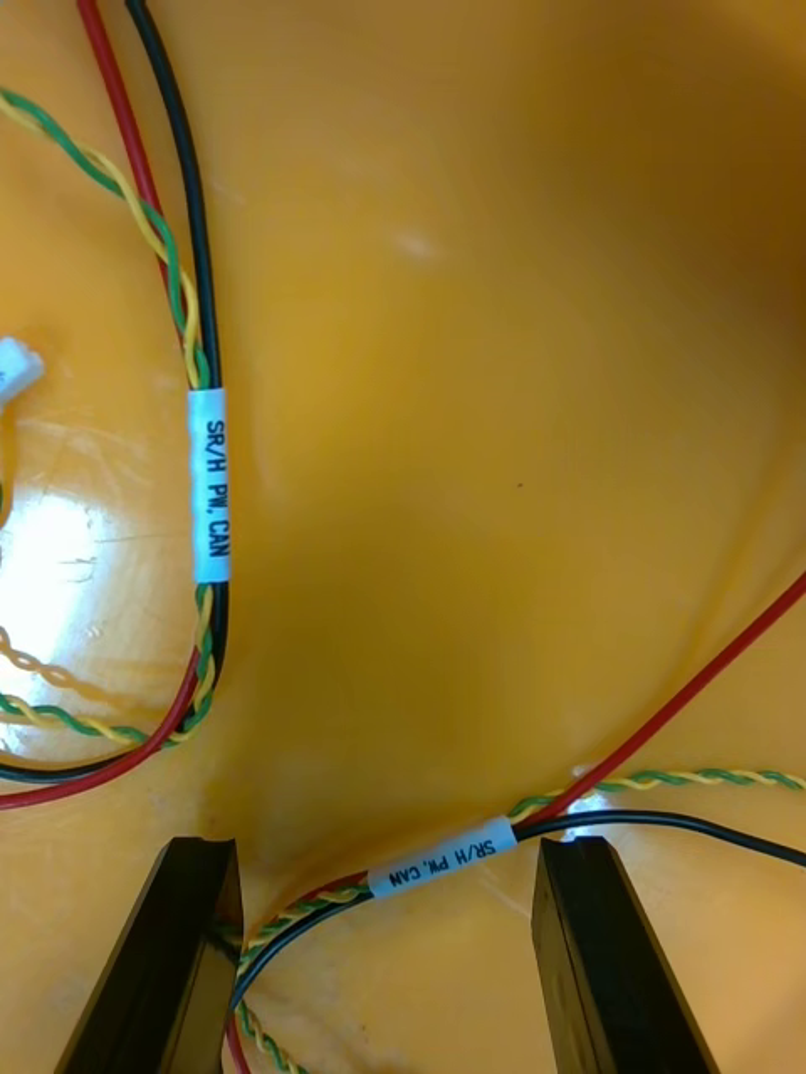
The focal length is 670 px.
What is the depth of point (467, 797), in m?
0.10
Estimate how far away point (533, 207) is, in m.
0.08
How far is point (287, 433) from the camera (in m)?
0.08
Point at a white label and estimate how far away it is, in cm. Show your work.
Location: (494, 836)
Edge pixels: (370, 889), (511, 830)
Span in the image = √((511 − 370)² + (889 − 830)²) = 153 px
Physical span ≈ 2.5 cm
Distance from the camera = focal length × physical span ÷ span in the image = 670 × 2.5 ÷ 153 = 10.9 cm
